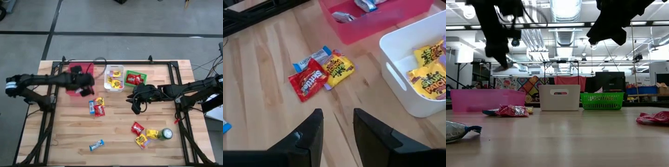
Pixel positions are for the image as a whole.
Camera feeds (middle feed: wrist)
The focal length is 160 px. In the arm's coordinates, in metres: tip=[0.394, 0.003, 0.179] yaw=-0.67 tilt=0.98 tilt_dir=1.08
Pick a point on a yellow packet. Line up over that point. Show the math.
Yellow packet: pixel (337, 70)
Spot straight below the gripper: (361, 164)
Error right in the image ≈ -0.028 m
Error up in the image ≈ 0.179 m
Image right, in the arm's axes = (cos(yaw), sin(yaw)) = (cos(-0.67), sin(-0.67)) = (0.784, -0.621)
Image up, in the arm's axes = (-sin(yaw), cos(yaw)) = (0.621, 0.784)
Move = error right × image right + error up × image up = -0.028 × (0.784, -0.621) + 0.179 × (0.621, 0.784) = (0.089, 0.158) m
New position = tip + move = (0.394, 0.003) + (0.089, 0.158) = (0.483, 0.161) m
Distance to move = √(0.089² + 0.158²) = 0.181 m
Lined up before moving (within 0.02 m)? 0.181 ≥ 0.02, so no
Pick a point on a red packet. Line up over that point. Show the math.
Red packet: pixel (308, 80)
Spot straight below the gripper: (361, 164)
Error right in the image ≈ -0.089 m
Error up in the image ≈ 0.162 m
Image right, in the arm's axes = (cos(yaw), sin(yaw)) = (cos(-0.67), sin(-0.67)) = (0.784, -0.621)
Image up, in the arm's axes = (-sin(yaw), cos(yaw)) = (0.621, 0.784)
Move = error right × image right + error up × image up = -0.089 × (0.784, -0.621) + 0.162 × (0.621, 0.784) = (0.031, 0.182) m
New position = tip + move = (0.394, 0.003) + (0.031, 0.182) = (0.425, 0.185) m
Distance to move = √(0.031² + 0.182²) = 0.185 m
Lined up before moving (within 0.02 m)? 0.185 ≥ 0.02, so no
